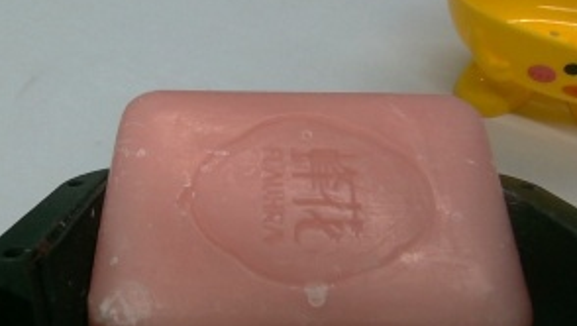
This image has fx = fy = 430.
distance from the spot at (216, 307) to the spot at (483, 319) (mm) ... 44
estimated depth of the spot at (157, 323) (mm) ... 67
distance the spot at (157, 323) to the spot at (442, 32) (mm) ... 234
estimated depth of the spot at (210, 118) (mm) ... 85
